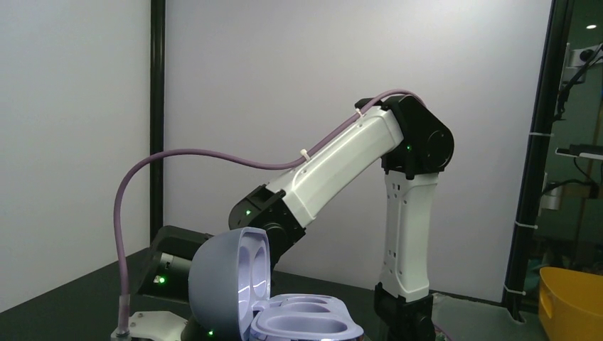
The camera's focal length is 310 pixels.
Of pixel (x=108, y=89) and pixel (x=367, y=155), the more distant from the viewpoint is pixel (x=108, y=89).
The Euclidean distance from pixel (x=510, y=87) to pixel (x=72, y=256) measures 112.3 cm.
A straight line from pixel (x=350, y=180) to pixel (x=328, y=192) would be 3.5 cm long.
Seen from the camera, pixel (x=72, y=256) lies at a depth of 75.8 cm.
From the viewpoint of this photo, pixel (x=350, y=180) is 37.8 cm away.
